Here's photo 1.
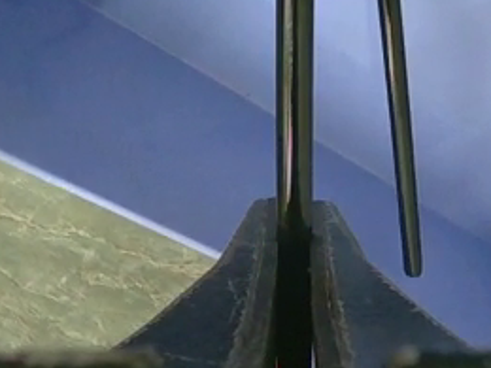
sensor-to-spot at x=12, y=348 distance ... 36.5 cm
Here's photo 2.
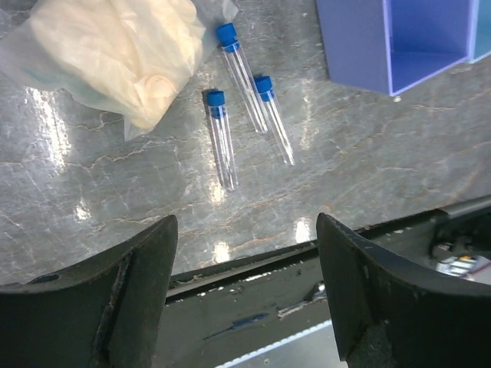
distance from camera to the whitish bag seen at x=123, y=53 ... 16.8 cm
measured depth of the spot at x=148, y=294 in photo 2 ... 10.7 cm
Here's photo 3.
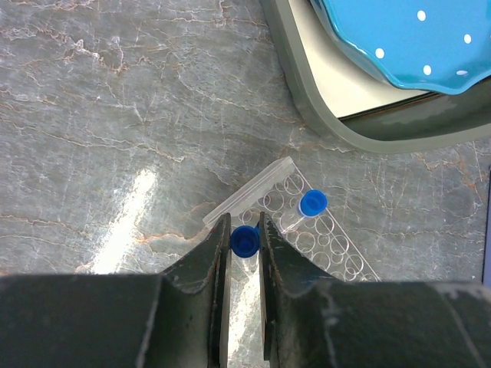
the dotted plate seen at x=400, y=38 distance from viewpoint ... 21.5 cm
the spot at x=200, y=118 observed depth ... 23.4 cm
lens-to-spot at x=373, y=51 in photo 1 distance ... 23.1 cm
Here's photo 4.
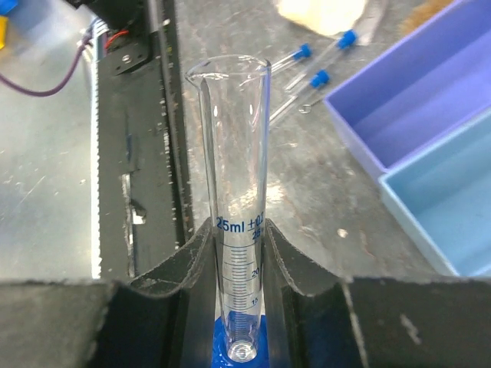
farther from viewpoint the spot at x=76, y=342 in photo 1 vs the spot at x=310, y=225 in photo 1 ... the spot at x=76, y=342 in photo 1
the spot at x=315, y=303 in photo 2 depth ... 37.5 cm
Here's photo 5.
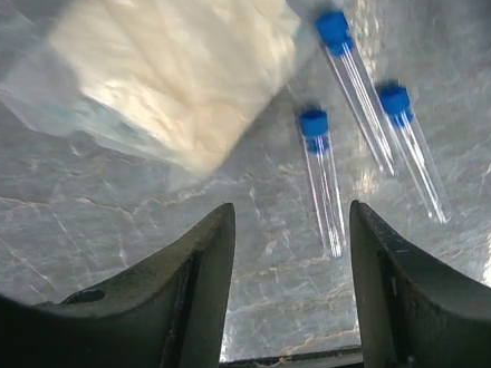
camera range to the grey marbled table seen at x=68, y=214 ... 23.0 cm
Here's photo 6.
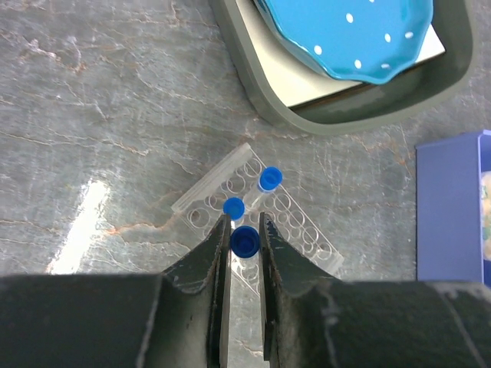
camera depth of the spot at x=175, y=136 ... 25.2 cm
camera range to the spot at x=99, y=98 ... 23.3 cm
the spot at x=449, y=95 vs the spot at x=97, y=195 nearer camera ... the spot at x=97, y=195
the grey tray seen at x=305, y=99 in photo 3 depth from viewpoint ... 19.0 cm
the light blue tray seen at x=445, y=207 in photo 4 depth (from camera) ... 23.2 cm
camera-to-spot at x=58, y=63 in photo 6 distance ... 22.4 cm
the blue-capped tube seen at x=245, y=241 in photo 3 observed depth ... 13.2 cm
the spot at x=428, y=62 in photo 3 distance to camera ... 22.3 cm
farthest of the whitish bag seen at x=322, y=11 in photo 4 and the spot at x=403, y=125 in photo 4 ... the whitish bag seen at x=322, y=11 in photo 4
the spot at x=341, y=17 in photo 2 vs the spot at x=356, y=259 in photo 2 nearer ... the spot at x=356, y=259 in photo 2
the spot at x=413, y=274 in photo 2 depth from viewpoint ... 7.7 cm
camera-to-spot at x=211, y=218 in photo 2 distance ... 26.9 cm
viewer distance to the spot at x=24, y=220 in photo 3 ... 20.7 cm
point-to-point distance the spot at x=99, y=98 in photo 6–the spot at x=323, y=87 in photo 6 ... 18.6 cm
